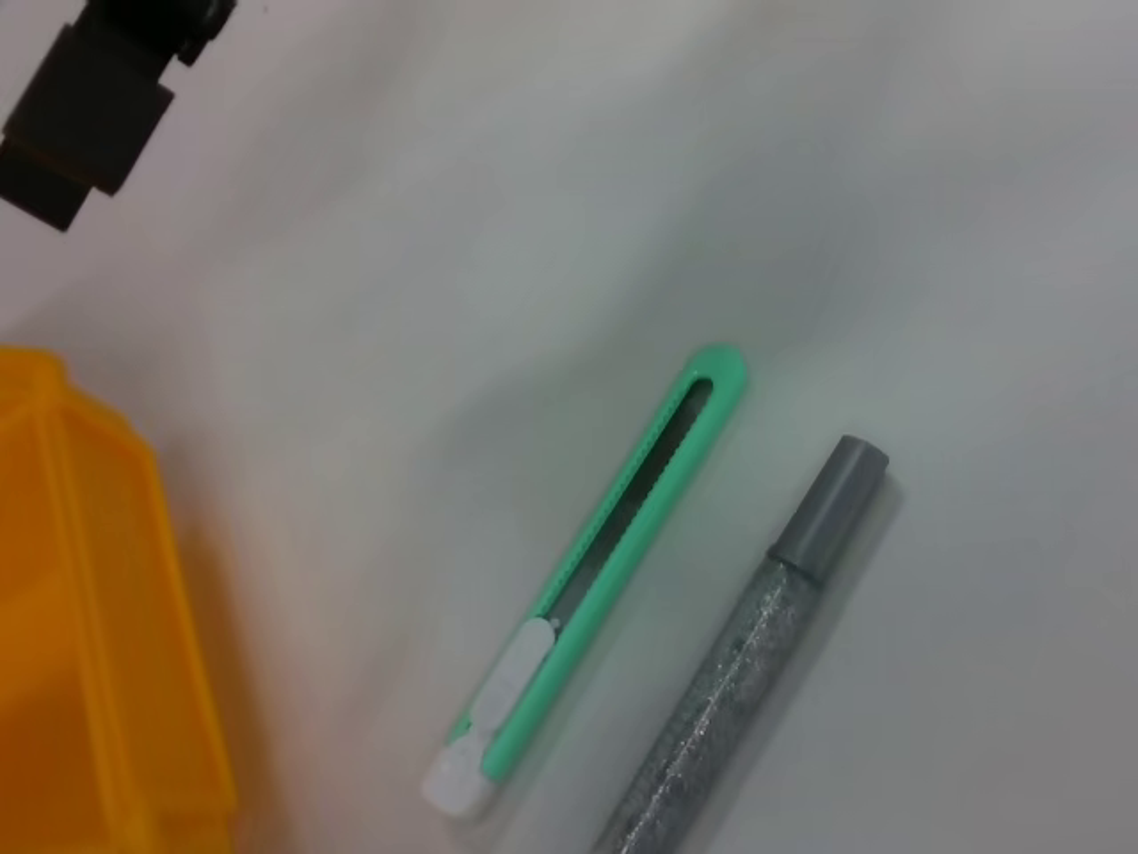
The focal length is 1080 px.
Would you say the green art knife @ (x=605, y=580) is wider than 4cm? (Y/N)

N

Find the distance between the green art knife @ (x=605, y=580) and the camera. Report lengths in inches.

About 10.1in.

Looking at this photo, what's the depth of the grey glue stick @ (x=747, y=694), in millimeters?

Maybe 232mm.

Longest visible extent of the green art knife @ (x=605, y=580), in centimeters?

Estimated 12.9cm.

